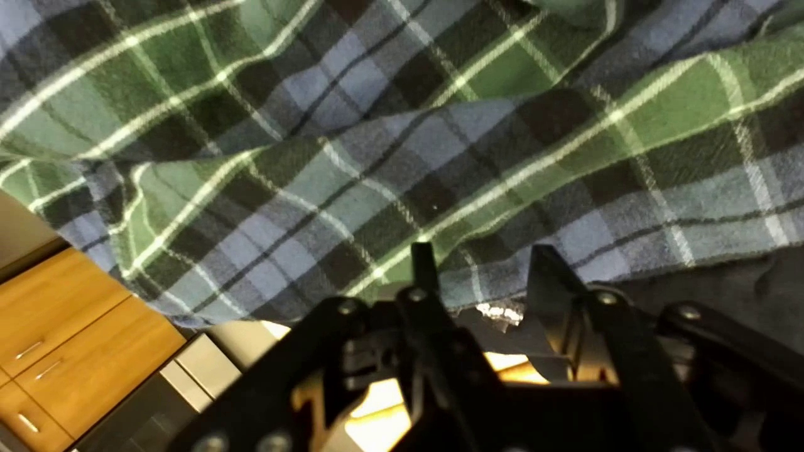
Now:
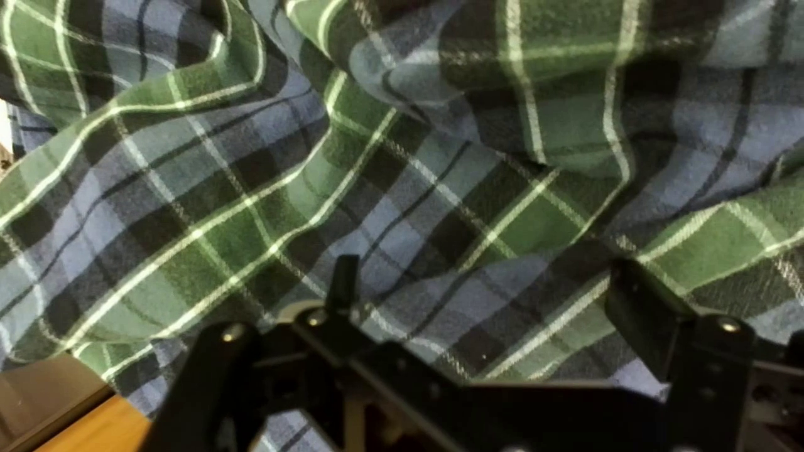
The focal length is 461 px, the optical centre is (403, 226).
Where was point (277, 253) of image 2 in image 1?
[226, 82]
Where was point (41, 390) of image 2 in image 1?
out of view
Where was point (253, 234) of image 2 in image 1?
[198, 55]
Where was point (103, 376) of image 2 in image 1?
[30, 208]
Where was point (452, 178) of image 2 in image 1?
[426, 15]
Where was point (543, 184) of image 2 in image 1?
[521, 31]
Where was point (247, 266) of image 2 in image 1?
[190, 89]
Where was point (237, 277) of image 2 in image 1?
[179, 99]
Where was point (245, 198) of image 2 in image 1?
[189, 11]
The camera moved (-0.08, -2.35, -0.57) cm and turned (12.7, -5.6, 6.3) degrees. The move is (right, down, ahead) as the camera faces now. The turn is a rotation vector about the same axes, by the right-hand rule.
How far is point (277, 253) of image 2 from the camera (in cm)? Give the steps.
In image 1: (226, 82)
Lens distortion: small
With the camera's turn undone = (226, 82) rotated by (-12.7, 5.6, -6.3) degrees = (273, 207)
Shift in y = 207 - 253 = -46 px
Pixels from centre = 207 - 226 = -19 px
Depth = (focal length * move down - pixels from centre * move ahead) / shift = (461 * (-2.35) - (-19) * (-0.57)) / (-46) = (-1083.35 - 10.83) / (-46) = -1094.18 / (-46) = 23.8 cm
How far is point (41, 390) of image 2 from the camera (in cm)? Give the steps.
In image 1: out of view, so can't triangulate
Depth ~ 185.6 cm
